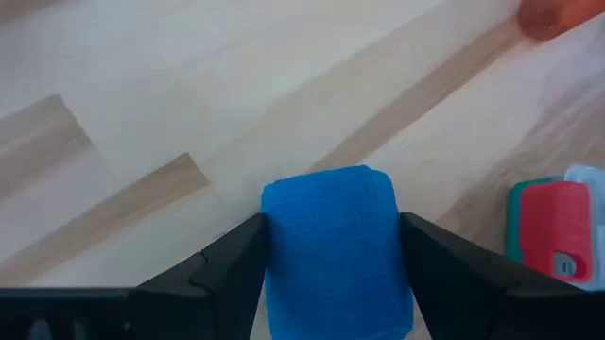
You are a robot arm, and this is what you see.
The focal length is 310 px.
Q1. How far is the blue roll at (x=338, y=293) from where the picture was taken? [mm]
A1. About 90 millimeters.

